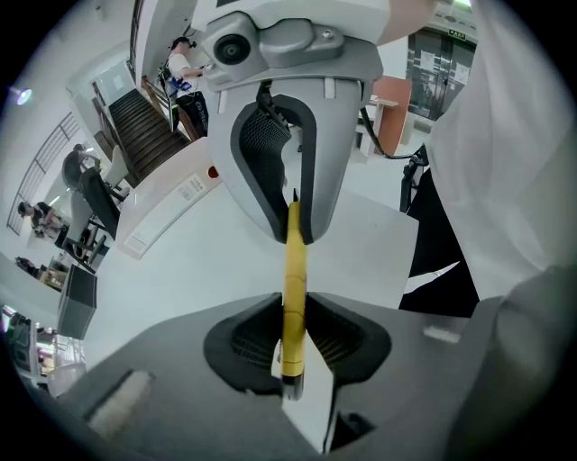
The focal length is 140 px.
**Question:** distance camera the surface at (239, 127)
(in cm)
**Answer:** about 9.0 centimeters

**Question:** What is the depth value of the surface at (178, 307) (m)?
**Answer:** about 0.133 meters

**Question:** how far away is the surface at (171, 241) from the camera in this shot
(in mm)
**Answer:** about 193 millimeters

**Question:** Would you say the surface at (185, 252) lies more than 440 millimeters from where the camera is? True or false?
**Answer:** false

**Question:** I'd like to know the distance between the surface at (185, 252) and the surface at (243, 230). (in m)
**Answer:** about 0.104 meters

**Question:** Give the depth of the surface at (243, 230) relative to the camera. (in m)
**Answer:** about 0.187 meters

